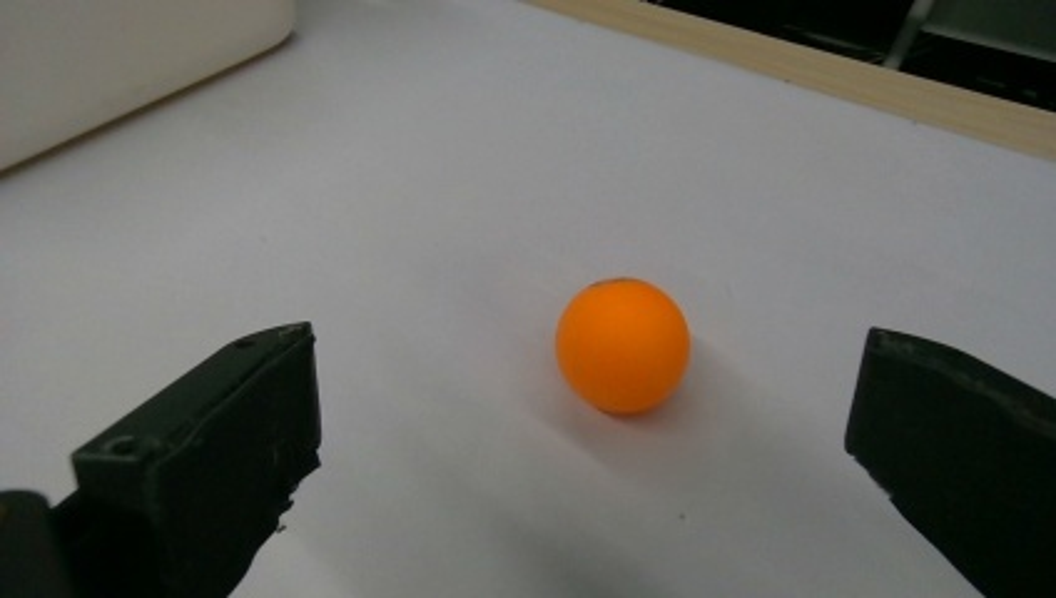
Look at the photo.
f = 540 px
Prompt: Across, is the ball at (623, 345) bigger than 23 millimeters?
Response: yep

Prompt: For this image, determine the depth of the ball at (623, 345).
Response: 15.1 centimeters

